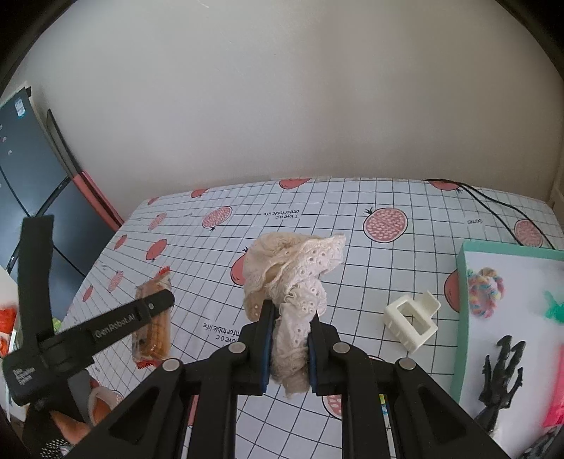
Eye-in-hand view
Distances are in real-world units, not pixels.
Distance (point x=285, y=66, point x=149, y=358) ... 484 mm
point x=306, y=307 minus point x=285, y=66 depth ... -213 mm
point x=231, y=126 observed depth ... 458 mm
